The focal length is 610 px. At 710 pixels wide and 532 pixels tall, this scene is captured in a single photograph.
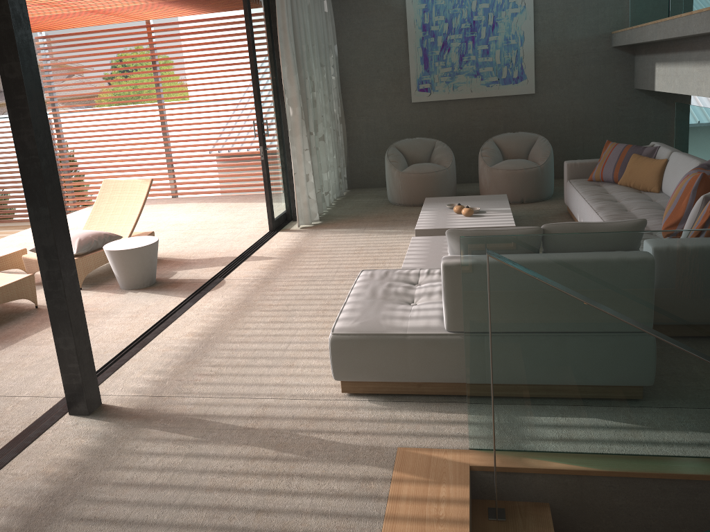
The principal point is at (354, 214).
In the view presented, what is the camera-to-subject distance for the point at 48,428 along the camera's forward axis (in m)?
3.19

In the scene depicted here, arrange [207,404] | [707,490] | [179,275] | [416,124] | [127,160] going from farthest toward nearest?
[127,160]
[416,124]
[179,275]
[207,404]
[707,490]

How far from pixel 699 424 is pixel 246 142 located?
26.1 ft

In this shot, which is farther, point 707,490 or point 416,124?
point 416,124

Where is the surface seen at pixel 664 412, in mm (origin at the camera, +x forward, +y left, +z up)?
(2520, -1273, -815)

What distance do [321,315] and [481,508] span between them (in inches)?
80.7

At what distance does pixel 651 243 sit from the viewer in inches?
93.6

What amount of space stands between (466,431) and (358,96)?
22.2 feet

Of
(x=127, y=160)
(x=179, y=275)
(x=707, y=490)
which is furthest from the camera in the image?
(x=127, y=160)

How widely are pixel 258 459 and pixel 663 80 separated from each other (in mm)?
6435

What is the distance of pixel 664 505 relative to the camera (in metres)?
2.50

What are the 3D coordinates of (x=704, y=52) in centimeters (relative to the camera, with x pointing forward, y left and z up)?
(581, -331, 153)

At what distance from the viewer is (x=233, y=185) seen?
9805 mm

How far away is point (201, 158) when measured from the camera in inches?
617

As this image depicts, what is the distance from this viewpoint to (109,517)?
2478mm

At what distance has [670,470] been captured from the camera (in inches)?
97.6

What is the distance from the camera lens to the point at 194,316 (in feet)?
15.1

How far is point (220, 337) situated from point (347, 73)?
5.68 m

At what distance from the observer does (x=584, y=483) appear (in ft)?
8.33

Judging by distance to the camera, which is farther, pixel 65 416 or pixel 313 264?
pixel 313 264

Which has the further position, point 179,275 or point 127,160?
point 127,160

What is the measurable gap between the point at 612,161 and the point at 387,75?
377 centimetres

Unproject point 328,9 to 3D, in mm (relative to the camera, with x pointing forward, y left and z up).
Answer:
(8644, 377, 2899)
